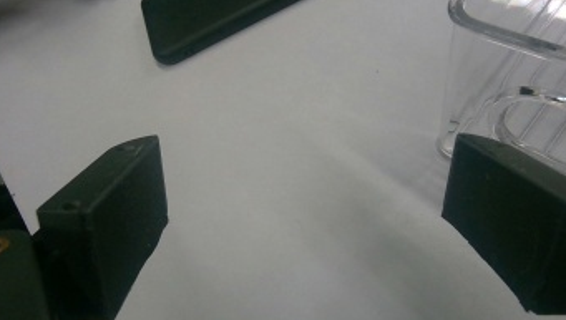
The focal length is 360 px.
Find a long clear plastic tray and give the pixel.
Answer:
(551,55)

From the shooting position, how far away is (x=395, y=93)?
0.174 metres

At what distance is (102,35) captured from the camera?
0.887 feet

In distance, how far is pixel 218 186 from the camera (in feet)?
0.579

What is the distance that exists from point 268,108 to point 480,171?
123 millimetres

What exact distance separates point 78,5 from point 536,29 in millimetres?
328

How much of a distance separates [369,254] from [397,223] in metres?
0.017

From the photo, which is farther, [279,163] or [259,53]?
[259,53]

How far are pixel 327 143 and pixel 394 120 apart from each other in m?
0.032

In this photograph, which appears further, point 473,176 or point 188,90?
point 188,90

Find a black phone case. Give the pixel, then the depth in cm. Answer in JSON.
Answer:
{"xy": [236, 2], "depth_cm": 22.5}

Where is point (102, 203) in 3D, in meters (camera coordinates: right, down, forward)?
(-0.034, 0.008, 0.067)

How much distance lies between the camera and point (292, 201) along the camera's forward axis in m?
0.161

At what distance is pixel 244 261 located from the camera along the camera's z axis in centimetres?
15.4

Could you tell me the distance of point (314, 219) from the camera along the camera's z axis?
0.154m

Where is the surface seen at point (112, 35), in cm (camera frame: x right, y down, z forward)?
(-12.7, -9.3, 26.7)

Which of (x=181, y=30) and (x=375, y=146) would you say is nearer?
(x=375, y=146)

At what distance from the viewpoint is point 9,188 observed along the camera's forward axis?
217 millimetres

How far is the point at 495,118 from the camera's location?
15.2 cm
